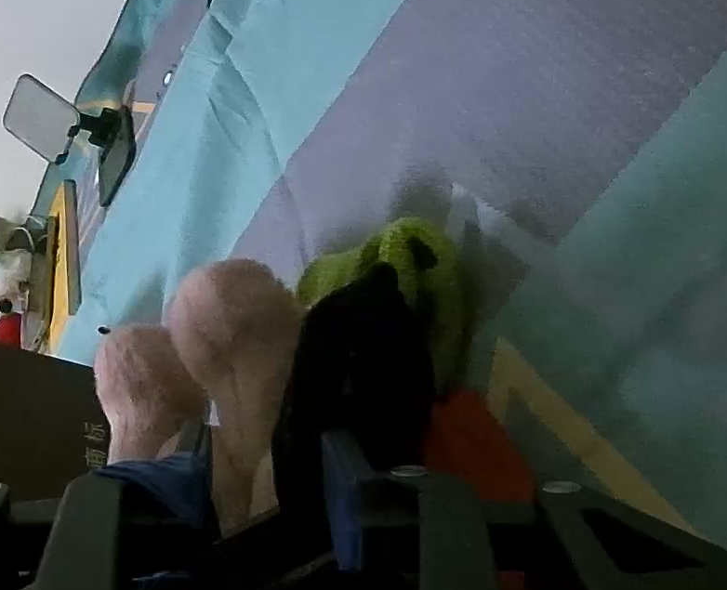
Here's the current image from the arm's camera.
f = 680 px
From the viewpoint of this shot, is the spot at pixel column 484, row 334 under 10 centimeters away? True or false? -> false
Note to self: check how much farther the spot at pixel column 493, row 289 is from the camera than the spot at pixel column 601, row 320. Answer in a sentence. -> Relative to the camera, the spot at pixel column 493, row 289 is deeper than the spot at pixel column 601, row 320 by 3.8 centimeters.
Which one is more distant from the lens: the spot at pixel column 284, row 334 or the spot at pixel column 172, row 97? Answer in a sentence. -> Seen from the camera, of the spot at pixel column 284, row 334 and the spot at pixel column 172, row 97 the further one is the spot at pixel column 172, row 97.
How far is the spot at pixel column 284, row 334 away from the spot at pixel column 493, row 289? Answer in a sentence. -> The distance separating the spot at pixel column 284, row 334 and the spot at pixel column 493, row 289 is roughly 7.6 centimeters.
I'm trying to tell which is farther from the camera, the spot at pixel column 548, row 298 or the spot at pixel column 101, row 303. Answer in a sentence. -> Checking the spot at pixel column 548, row 298 against the spot at pixel column 101, row 303, the farther from the camera turns out to be the spot at pixel column 101, row 303.
